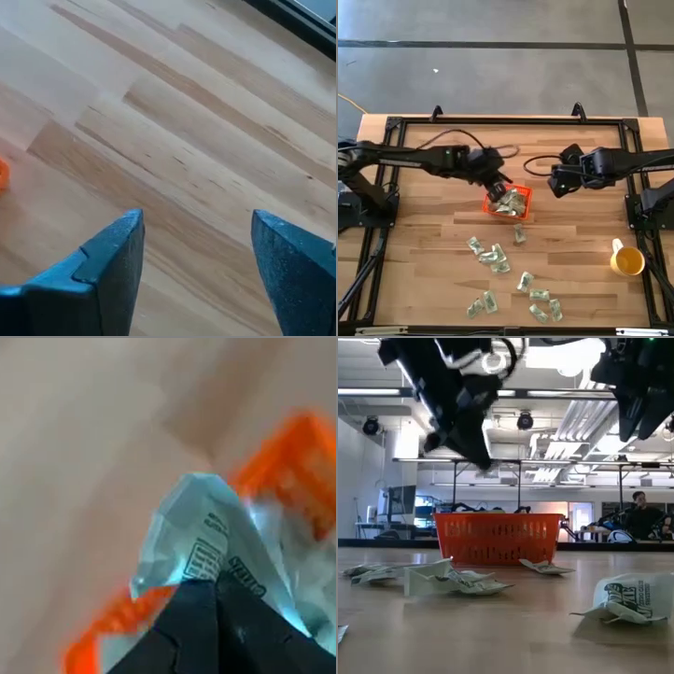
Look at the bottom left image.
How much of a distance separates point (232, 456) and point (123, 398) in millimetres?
69

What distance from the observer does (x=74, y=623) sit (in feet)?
0.74

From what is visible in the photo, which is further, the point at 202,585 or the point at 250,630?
the point at 202,585

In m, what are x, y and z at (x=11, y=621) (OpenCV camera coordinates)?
(-0.075, 0.056, 0.221)

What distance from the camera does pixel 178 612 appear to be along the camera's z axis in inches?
3.23

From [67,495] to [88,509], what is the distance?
0.01 meters

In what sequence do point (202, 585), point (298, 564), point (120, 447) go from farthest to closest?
point (120, 447) → point (298, 564) → point (202, 585)

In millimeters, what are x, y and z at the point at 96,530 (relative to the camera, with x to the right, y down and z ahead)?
(-37, 13, 237)

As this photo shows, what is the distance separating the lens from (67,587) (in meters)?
0.23

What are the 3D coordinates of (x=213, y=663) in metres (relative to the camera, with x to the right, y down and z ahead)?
(0.007, 0.023, 0.065)

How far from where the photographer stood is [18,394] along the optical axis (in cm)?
25.1

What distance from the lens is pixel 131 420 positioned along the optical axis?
256 mm

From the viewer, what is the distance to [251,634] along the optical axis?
73mm

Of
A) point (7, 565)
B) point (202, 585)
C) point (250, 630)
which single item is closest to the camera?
point (250, 630)

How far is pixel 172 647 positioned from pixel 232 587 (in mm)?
31

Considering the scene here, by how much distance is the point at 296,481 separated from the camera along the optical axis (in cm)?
23.8

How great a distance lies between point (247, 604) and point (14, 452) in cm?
18.8

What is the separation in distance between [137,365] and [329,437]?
0.12 m

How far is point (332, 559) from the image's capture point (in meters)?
0.21

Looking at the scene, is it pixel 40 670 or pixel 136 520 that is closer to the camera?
pixel 40 670

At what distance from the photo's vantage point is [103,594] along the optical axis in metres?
0.23

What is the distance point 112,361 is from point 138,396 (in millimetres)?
26

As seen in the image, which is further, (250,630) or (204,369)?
(204,369)
